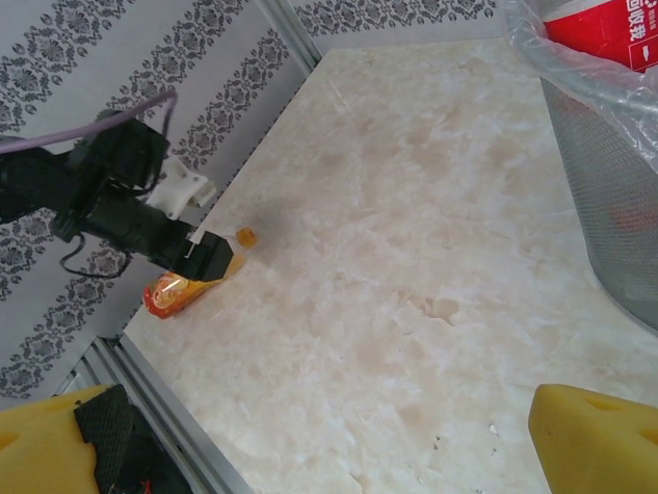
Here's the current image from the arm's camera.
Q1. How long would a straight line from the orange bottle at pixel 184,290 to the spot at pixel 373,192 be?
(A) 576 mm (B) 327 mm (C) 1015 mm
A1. B

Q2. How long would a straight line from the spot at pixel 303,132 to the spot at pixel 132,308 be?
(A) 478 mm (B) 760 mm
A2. A

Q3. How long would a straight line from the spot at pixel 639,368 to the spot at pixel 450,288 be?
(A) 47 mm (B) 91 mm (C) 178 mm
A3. C

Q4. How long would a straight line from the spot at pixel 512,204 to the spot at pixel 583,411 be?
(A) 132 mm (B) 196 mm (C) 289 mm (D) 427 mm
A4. D

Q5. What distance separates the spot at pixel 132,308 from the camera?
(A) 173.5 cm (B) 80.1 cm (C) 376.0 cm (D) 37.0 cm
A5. B

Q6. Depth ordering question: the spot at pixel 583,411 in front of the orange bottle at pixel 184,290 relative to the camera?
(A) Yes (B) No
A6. A

